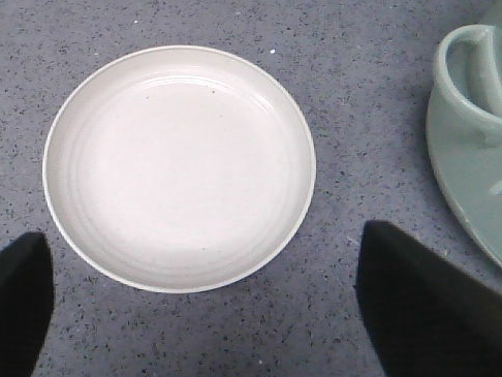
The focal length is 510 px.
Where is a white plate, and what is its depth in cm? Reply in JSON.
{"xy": [180, 163], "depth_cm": 38.7}
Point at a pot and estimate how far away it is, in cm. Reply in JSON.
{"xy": [488, 106], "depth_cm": 29.7}
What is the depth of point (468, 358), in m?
0.069
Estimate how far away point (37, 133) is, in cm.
40.6
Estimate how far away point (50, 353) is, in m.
0.311
